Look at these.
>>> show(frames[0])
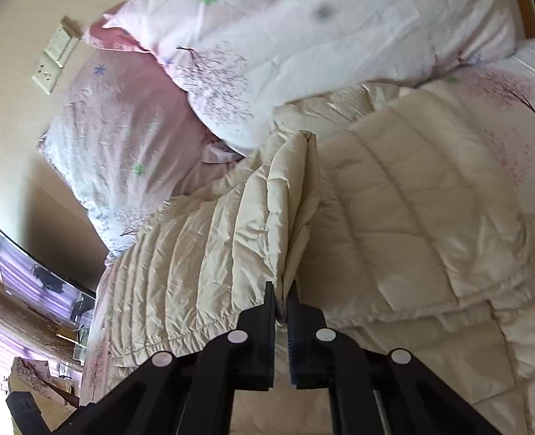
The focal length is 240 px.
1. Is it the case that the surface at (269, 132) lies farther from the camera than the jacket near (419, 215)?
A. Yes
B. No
A
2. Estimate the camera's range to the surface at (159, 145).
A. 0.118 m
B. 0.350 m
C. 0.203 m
B
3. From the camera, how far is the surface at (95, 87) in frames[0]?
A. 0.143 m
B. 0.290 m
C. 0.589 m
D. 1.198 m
B
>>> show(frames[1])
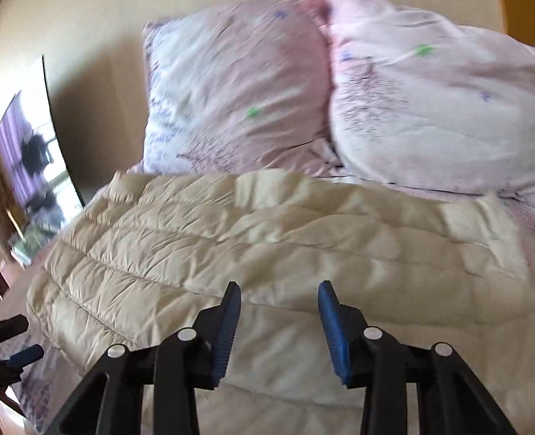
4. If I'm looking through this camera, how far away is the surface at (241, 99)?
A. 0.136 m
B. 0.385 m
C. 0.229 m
B
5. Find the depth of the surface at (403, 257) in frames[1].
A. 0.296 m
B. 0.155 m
B
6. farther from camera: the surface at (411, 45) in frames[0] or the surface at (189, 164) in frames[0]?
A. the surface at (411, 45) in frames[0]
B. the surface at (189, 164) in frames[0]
B
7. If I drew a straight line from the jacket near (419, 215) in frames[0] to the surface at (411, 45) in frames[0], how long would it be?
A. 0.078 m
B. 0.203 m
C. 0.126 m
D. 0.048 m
B
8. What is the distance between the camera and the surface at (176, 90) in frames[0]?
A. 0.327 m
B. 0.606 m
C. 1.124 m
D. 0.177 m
A
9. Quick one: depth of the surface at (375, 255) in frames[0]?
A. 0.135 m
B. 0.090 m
A
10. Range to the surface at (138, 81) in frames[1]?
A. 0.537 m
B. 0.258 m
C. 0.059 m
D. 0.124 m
A
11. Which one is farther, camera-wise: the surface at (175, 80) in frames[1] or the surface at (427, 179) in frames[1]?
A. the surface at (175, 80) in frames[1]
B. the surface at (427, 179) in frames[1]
A
